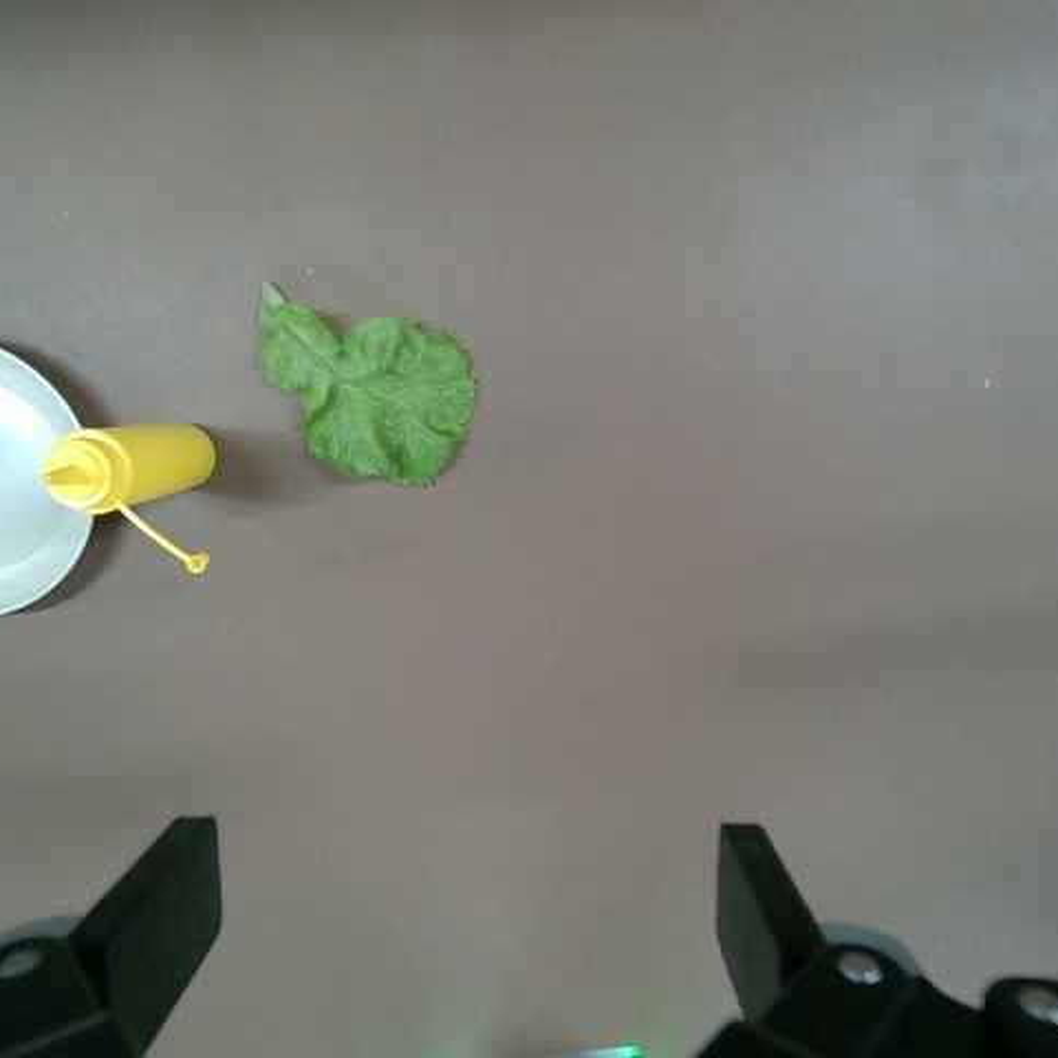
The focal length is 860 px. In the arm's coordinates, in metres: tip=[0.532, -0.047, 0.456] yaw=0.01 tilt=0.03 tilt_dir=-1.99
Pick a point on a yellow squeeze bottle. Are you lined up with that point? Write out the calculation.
Yellow squeeze bottle: at (98, 472)
Spot straight below the gripper: (518, 526)
Offset right in the image: about -0.223 m
Offset up in the image: about 0.052 m
Image right, in the arm's axes = (cos(yaw), sin(yaw)) = (cos(0.01), sin(0.01)) = (1.000, 0.010)
Image up, in the arm's axes = (-sin(yaw), cos(yaw)) = (-0.010, 1.000)
Move = offset right * image right + offset up * image up = -0.223 * (1.000, 0.010) + 0.052 * (-0.010, 1.000) = (-0.224, 0.050) m
Target = tip + move = (0.532, -0.047) + (-0.224, 0.050) = (0.308, 0.003) m
Distance to move = sqrt((-0.224)^2 + 0.050^2) = 0.230 m
Lined up (within 0.02 m)? 0.230 >= 0.02, so no
